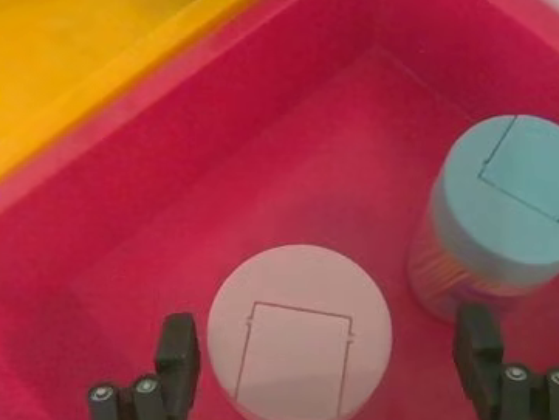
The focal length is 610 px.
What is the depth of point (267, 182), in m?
0.27
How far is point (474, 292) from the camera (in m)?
0.20
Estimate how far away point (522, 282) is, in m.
0.18
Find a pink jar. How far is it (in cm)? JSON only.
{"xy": [299, 341], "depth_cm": 15.9}
